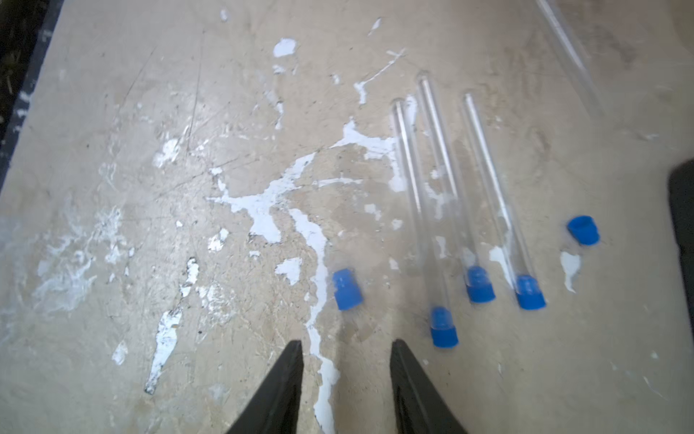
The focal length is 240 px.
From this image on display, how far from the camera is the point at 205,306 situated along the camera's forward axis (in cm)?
14.1

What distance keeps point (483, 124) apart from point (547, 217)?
3.55 inches

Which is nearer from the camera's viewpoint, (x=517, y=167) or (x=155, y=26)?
(x=155, y=26)

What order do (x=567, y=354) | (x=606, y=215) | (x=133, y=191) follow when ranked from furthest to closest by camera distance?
(x=606, y=215) > (x=567, y=354) > (x=133, y=191)

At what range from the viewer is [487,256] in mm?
185

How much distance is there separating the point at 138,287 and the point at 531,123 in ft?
1.008

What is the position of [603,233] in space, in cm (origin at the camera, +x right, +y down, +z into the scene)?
(22.7, 1.4, 21.4)

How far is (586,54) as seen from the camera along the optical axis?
234 mm

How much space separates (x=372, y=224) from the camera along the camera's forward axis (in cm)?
16.8

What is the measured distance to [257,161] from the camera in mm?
157

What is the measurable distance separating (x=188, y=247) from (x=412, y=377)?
13.5 cm

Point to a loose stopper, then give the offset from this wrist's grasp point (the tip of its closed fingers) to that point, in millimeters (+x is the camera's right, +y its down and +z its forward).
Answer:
(347, 289), offset (1, -8, 58)

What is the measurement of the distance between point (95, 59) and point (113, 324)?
143 millimetres

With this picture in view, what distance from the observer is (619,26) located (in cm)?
25.0

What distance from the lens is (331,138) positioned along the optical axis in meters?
0.169

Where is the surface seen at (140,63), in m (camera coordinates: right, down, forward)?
(-0.126, -0.087, 0.148)

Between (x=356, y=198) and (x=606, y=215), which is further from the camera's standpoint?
(x=606, y=215)

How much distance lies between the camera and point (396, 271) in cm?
16.8
